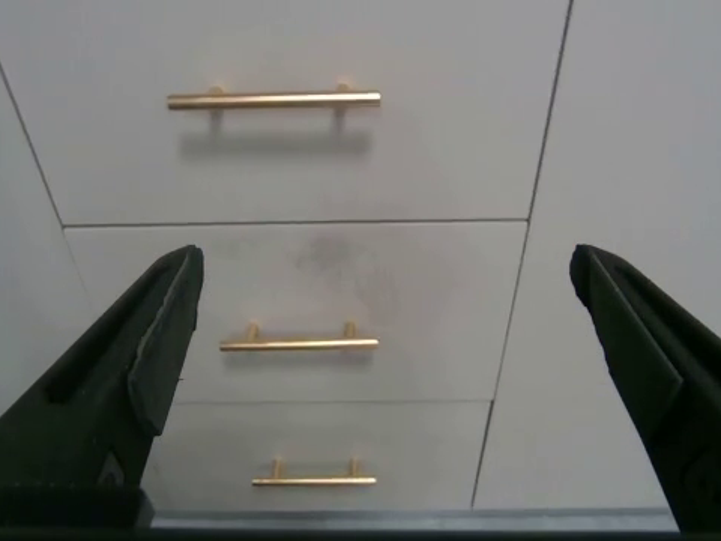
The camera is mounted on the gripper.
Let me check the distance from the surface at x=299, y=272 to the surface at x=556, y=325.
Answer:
262 mm.
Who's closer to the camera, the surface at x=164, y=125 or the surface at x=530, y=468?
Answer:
The surface at x=164, y=125.
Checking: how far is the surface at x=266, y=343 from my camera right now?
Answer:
475 mm.
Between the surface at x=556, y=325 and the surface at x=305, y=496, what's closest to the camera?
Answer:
The surface at x=556, y=325.
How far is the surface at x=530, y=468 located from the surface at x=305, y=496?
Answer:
307 mm.
